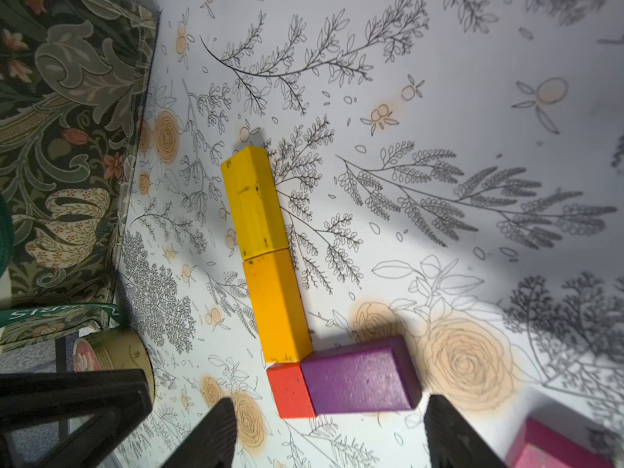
[request] Identify the one closer to the camera: pixel <144, 305> or pixel <97, 28>.
[reply] Pixel <97, 28> is closest.
